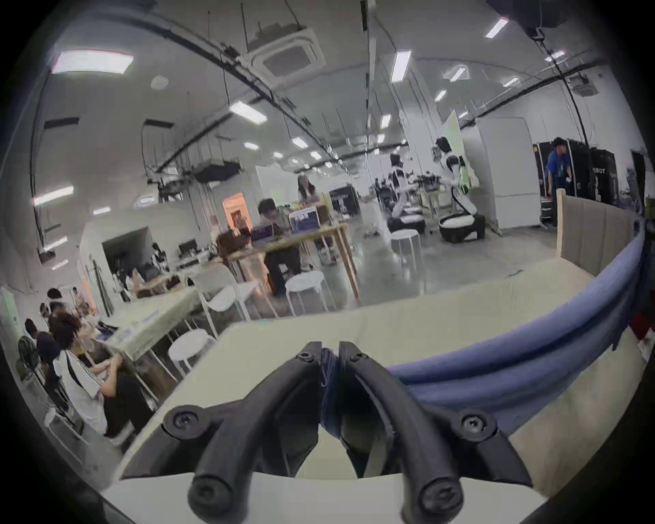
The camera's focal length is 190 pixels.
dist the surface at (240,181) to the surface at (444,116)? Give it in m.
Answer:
They're about 7.080 metres apart.
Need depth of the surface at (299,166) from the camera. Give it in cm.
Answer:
719.1 centimetres from the camera.
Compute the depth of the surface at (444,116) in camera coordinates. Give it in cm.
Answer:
The surface at (444,116) sits about 407.3 centimetres away.
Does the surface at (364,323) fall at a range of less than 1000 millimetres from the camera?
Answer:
Yes
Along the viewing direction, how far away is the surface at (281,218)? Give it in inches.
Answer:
Close to 90.5 inches.
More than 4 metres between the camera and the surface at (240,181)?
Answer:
Yes
